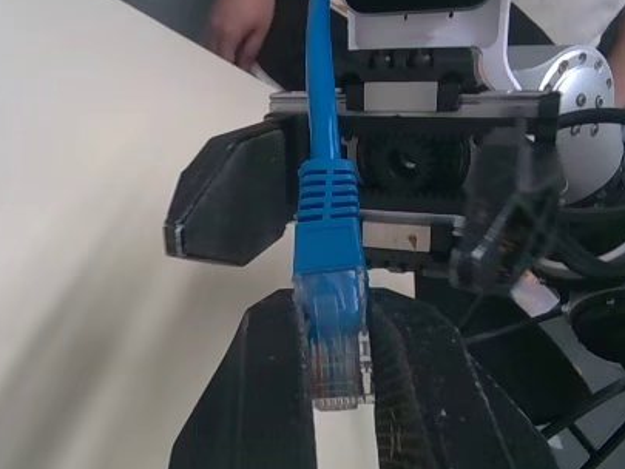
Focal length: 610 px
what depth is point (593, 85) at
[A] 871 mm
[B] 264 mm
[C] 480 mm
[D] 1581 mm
B
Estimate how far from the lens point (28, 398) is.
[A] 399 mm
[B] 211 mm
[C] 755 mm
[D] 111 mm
B
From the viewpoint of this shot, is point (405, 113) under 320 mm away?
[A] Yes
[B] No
A
